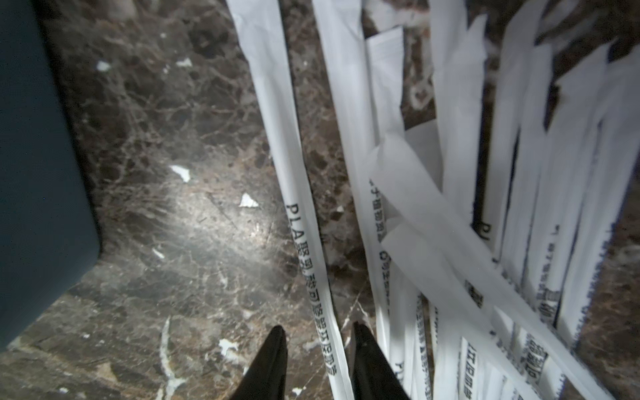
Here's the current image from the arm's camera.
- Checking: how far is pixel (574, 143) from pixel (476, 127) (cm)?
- 3.3 cm
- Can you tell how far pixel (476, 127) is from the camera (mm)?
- 79 mm
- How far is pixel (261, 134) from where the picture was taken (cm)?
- 8.5 cm
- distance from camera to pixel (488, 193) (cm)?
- 8.6 cm
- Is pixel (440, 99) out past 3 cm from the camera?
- Yes
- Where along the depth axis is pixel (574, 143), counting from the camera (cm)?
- 7.7 cm
